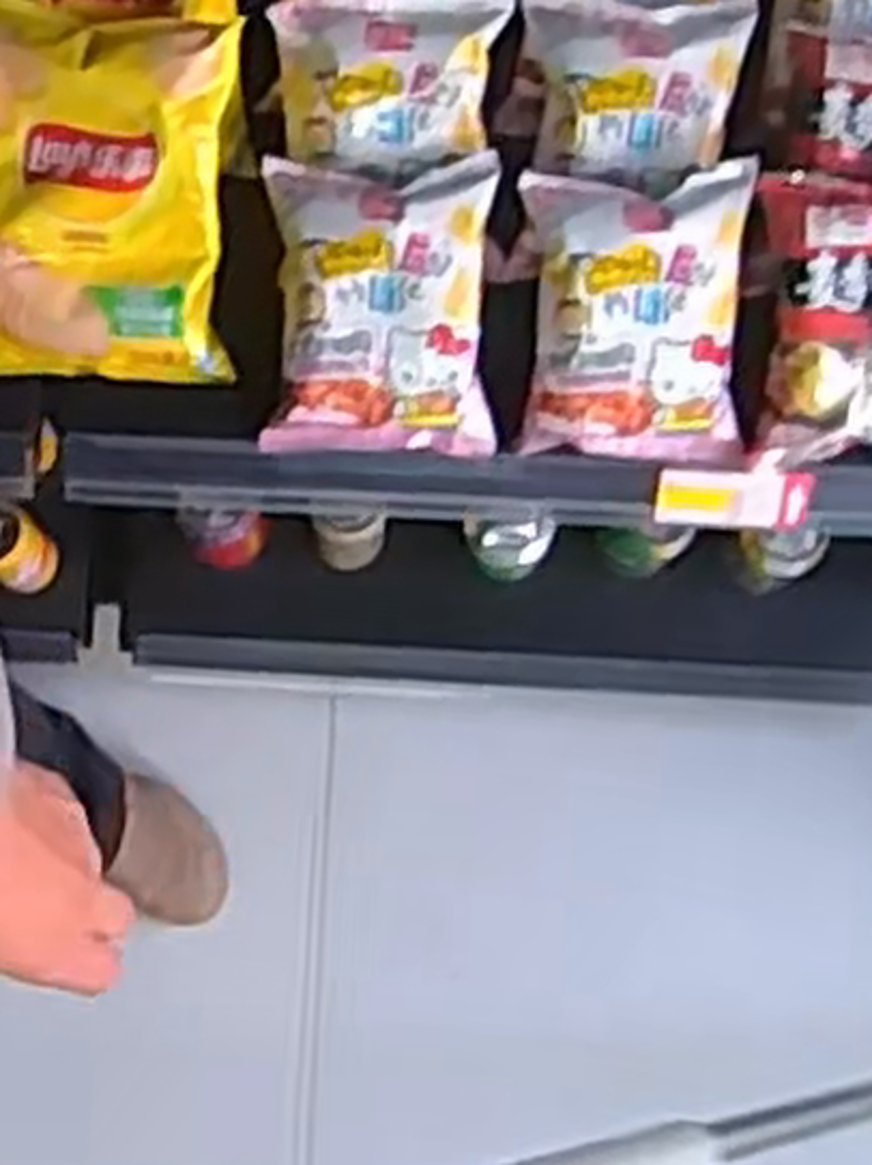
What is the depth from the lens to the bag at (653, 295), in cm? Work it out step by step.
Opposite edges: (700, 173), (698, 465)
Physical size across the line of sight ≈ 17.4 cm
Size in the image = √((700 - 698)² + (465 - 173)²) = 292 px
Focal length ≈ 1710 px
Distance = focal length · physical size / size in the image = 1710 · 17.4 / 292 = 101.9 cm
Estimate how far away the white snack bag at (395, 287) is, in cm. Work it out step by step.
Opposite edges: (481, 152), (481, 457)
Physical size across the line of sight ≈ 18.1 cm
Size in the image = 457 - 152 = 305 px
Distance = focal length · physical size / size in the image = 1710 · 18.1 / 305 = 101.5 cm
